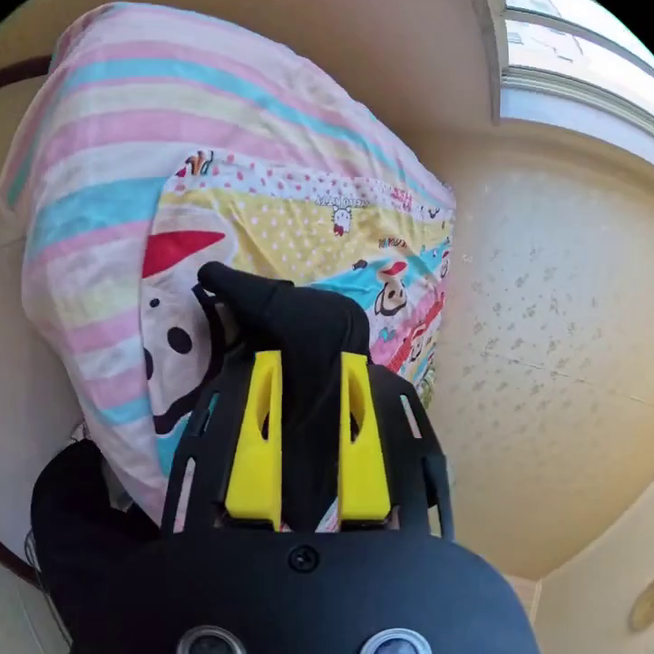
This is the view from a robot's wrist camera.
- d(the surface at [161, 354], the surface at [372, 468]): 15 centimetres
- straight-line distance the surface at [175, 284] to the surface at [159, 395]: 7 centimetres
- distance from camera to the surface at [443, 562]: 4 centimetres
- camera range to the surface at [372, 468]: 7 centimetres
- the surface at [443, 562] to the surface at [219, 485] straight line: 6 centimetres
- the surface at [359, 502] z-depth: 6 centimetres
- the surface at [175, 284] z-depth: 15 centimetres
